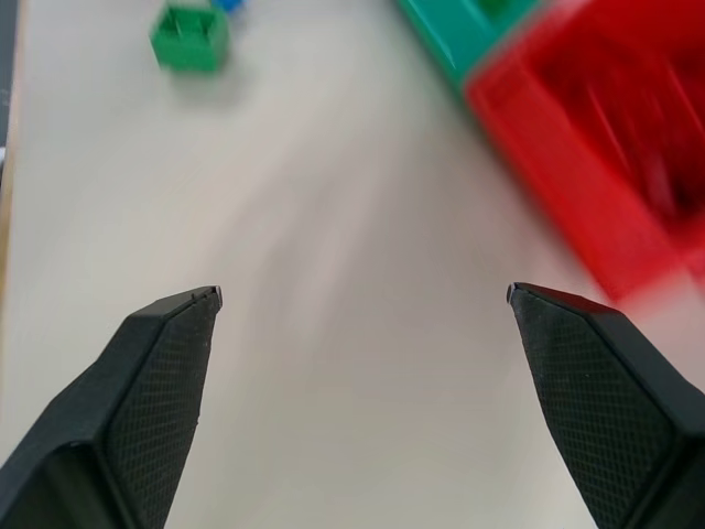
Operator: Depth reading at pixel (184, 106)?
Robot: Roughly 22.3 cm.
Operator: Is the camera closer to pixel (342, 288) than to pixel (532, 330)?
Robot: Nope.
Operator: How far does pixel (342, 288) sit from pixel (184, 106)?
Robot: Roughly 12.8 cm.
